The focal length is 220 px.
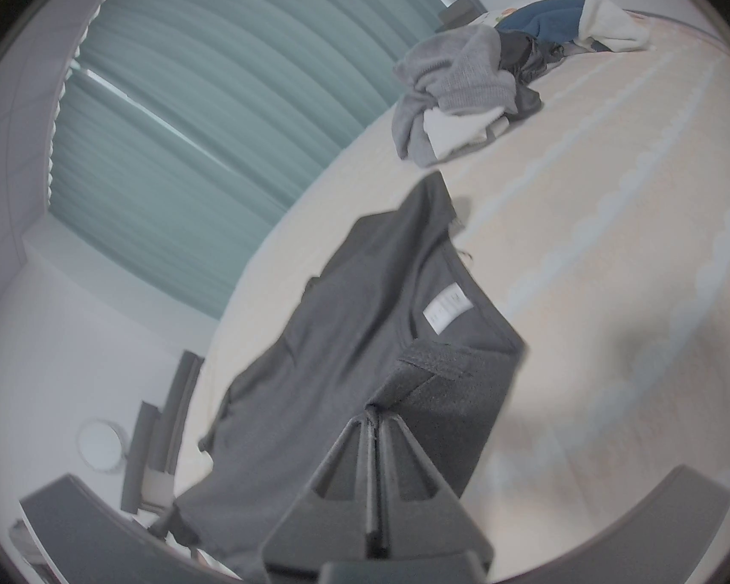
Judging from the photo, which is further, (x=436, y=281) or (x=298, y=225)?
(x=298, y=225)

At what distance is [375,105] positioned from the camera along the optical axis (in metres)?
1.093

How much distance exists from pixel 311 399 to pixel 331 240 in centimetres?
27.0

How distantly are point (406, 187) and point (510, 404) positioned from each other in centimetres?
27.8

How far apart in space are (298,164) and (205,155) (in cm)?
66.2

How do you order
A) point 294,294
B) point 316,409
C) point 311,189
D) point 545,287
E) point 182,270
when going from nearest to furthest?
point 545,287
point 316,409
point 294,294
point 311,189
point 182,270

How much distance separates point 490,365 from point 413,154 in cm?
29.8

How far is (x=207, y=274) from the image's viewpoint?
1.830 meters

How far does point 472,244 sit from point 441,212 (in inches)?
1.42

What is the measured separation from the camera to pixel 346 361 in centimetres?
17.2

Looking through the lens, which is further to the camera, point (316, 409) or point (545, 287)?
point (316, 409)

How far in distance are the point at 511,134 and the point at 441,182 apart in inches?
5.15

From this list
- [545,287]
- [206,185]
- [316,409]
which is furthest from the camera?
[206,185]

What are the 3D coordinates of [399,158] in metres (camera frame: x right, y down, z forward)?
(0.061, -0.239, 0.360)

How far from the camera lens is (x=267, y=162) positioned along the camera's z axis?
1272mm

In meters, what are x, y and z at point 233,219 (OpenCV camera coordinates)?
(-1.006, -0.561, 1.512)

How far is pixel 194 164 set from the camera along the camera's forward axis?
1.174 m

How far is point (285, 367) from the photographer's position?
0.844ft

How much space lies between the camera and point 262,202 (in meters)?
1.456

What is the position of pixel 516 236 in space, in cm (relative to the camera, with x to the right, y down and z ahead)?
(10.4, -3.9, 13.2)

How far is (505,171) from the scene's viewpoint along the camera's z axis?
0.166 meters

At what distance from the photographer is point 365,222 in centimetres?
26.7

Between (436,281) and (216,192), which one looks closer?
(436,281)
